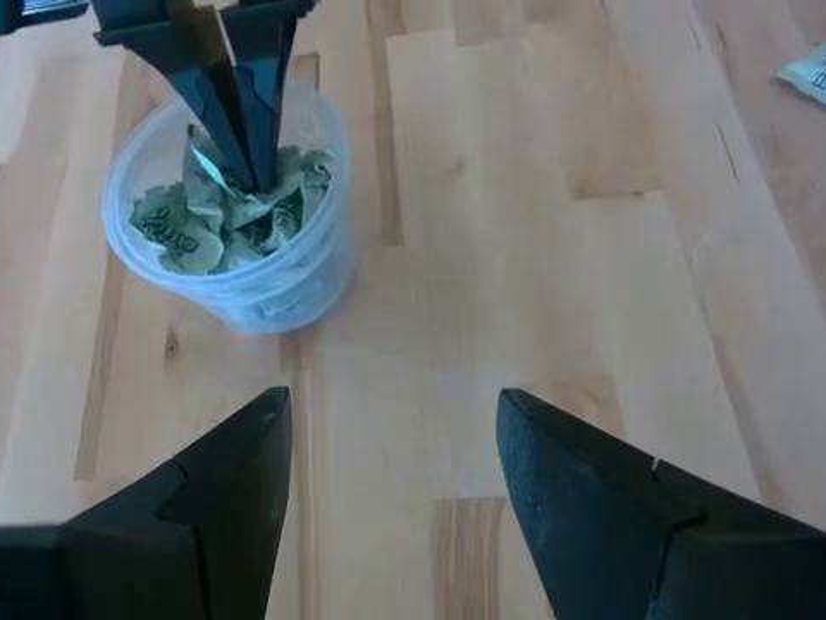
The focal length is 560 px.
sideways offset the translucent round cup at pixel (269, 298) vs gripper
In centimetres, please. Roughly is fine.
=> Should be 4 centimetres left.
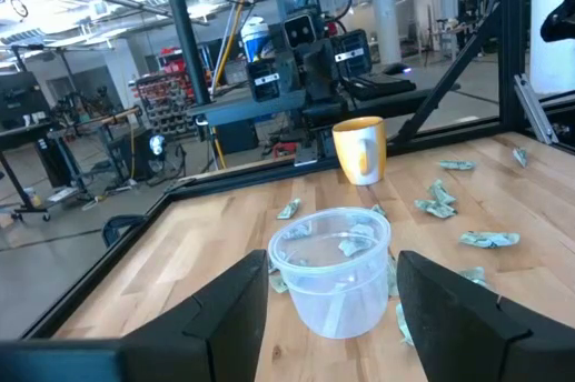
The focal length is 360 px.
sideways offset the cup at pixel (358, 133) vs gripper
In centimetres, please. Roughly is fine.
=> Should be 6 centimetres right.
